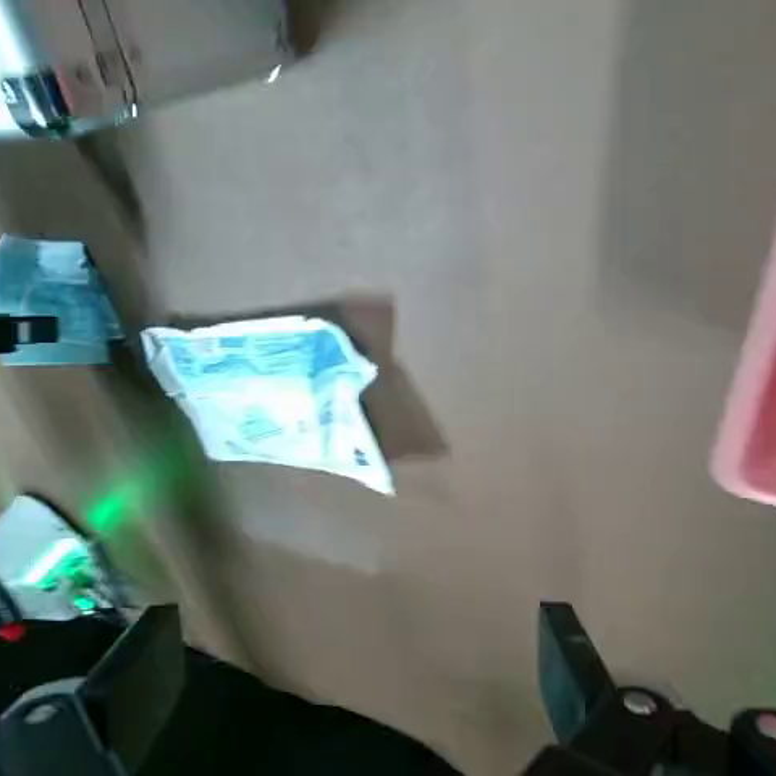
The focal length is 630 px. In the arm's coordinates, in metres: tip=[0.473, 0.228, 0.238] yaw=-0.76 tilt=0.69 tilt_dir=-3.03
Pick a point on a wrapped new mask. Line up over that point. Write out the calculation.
Wrapped new mask: pixel (278, 396)
Spot straight below the gripper: (593, 262)
Gap right in the picture ≈ -0.207 m
Gap up in the picture ≈ -0.141 m
Picture right, in the arm's axes = (cos(yaw), sin(yaw)) = (cos(-0.76), sin(-0.76)) = (0.725, -0.689)
Picture up, in the arm's axes = (-sin(yaw), cos(yaw)) = (0.689, 0.725)
Move = gap right × picture right + gap up × picture up = -0.207 × (0.725, -0.689) + (-0.141) × (0.689, 0.725) = (-0.247, 0.040) m
Target = tip + move = (0.473, 0.228) + (-0.247, 0.040) = (0.226, 0.268) m
Distance to move = √((-0.247)² + 0.040²) = 0.250 m
Lined up to begin with (within 0.02 m)? 0.250 ≥ 0.02, so no
